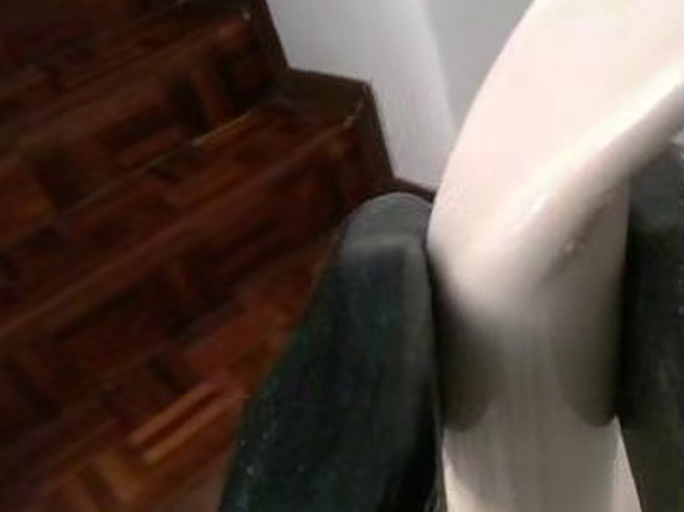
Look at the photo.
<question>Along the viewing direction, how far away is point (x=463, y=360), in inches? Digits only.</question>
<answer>3.0</answer>
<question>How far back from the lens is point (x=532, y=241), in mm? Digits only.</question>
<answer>64</answer>
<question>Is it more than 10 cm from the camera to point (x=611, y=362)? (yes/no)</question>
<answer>no</answer>
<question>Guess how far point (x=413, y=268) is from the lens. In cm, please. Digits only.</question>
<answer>7.1</answer>
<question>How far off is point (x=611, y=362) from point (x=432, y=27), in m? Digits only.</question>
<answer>0.926</answer>
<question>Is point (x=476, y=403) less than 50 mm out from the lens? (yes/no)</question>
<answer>no</answer>
